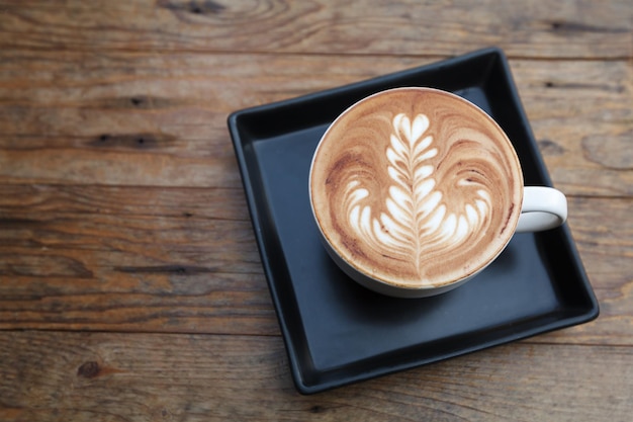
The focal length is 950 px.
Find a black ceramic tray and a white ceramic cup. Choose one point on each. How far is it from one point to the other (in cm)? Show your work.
Black ceramic tray: at (365, 316), depth: about 48.5 cm
White ceramic cup: at (528, 220), depth: about 45.6 cm
Gap in the image plane: about 9.1 cm
Depth gap = 48.5 - 45.6 = 2.9 cm
Distance = sqrt(gap in the image plane^2 + depth gap^2) = sqrt(9.1^2 + 2.9^2) = 9.6 cm
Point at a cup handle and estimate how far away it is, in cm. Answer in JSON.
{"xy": [542, 209], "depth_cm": 44.4}
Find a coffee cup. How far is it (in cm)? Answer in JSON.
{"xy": [421, 192], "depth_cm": 44.9}
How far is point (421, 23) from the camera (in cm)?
55.6
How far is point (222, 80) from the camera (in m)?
0.55
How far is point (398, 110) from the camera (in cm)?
45.9
